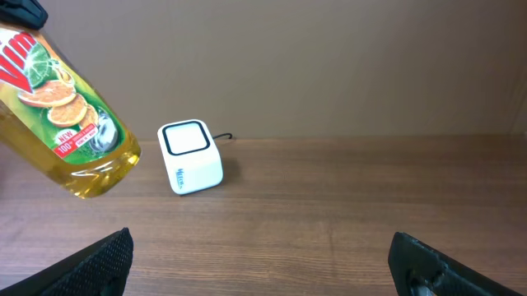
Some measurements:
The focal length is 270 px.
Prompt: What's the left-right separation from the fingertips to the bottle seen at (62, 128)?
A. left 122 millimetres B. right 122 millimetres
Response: A

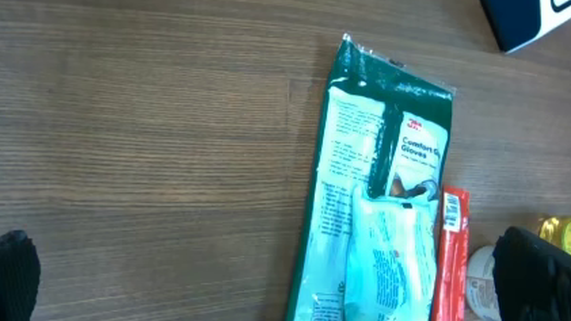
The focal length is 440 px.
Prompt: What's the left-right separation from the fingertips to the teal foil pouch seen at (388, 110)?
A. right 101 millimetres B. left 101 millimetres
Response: A

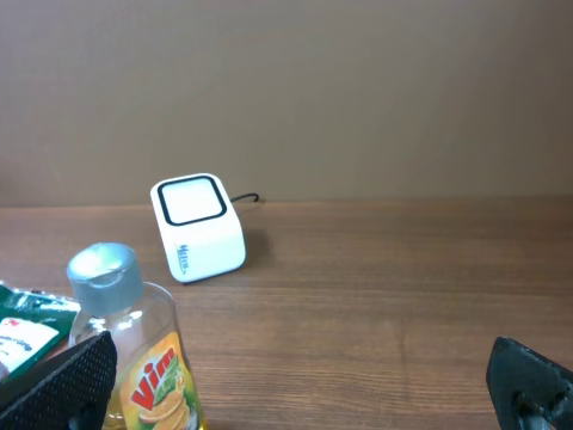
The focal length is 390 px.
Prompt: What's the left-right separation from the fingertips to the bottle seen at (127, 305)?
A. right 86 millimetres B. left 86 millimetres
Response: B

